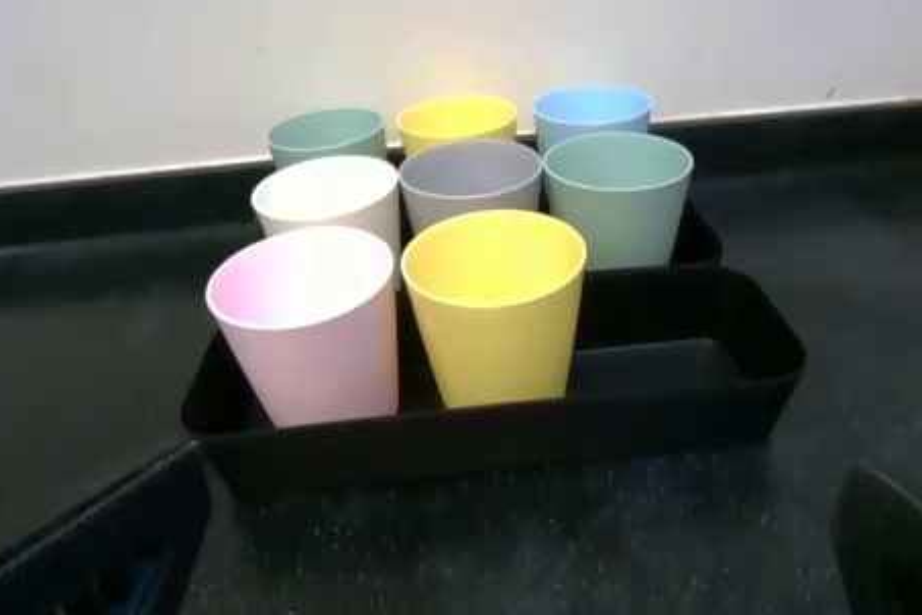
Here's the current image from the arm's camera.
Q: For a grab at the centre of this view, which way should the robot correct to get the black tray near 688,351, left or right?
A: Right.
Q: If the photo were rotated 360 degrees, which side would the black tray near 688,351 end up on, right or left?
A: Right.
Q: If the pink cup near 300,292 were knocked straight sideways toward the closer of the photo's left and right edges, which edge would it head for, right or left?
A: Left.
Q: Dragging a cursor across the photo from the left edge to the right edge, which would it pass first, the yellow cup near 493,263 or the pink cup near 300,292?
A: The pink cup.
